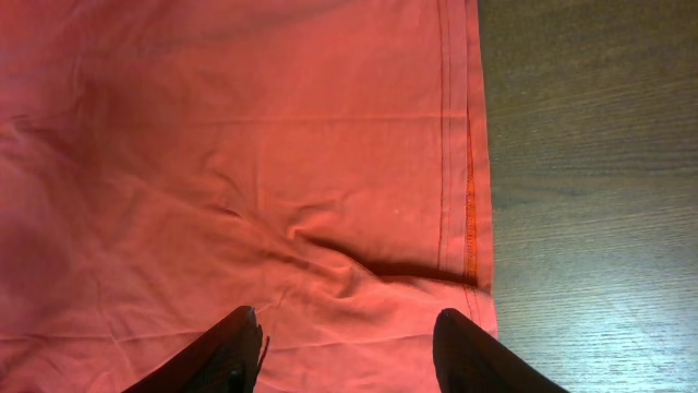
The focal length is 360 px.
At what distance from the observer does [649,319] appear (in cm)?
25.4

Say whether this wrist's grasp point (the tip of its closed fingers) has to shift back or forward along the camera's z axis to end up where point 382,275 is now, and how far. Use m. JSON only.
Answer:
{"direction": "forward", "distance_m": 0.193}

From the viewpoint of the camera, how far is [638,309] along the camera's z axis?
255mm

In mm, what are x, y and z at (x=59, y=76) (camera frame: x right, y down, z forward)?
(-280, -116, 342)

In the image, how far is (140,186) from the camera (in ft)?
1.091

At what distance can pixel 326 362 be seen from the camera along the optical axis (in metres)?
0.306

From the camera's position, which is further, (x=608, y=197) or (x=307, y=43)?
(x=307, y=43)

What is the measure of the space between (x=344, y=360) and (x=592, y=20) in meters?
0.322

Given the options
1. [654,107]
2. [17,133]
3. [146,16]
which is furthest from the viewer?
[17,133]

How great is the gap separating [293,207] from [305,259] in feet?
0.146

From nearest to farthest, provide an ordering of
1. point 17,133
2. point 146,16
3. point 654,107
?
point 654,107 → point 146,16 → point 17,133

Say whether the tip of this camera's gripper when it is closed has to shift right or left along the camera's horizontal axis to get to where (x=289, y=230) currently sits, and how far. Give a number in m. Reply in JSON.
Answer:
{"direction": "left", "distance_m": 0.048}

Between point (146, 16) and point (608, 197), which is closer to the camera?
point (608, 197)

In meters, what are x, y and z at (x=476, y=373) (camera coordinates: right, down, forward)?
(0.026, 0.036, 0.070)

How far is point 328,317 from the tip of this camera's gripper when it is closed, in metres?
0.217

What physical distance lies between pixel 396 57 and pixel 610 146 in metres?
0.168

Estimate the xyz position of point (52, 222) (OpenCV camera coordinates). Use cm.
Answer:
(-30.0, 2.7, 35.8)

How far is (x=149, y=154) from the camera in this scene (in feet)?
1.075

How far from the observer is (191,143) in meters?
0.318

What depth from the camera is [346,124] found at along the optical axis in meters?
0.288

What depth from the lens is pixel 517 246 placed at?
26.9 cm

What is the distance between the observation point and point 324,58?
28.7cm

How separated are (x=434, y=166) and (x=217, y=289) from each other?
221mm

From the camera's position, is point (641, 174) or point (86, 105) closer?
point (641, 174)

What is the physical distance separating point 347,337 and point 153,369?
0.202 metres

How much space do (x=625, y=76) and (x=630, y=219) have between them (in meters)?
0.101

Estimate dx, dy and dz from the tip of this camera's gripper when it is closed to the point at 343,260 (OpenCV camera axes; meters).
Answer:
(-0.002, 0.018, 0.194)
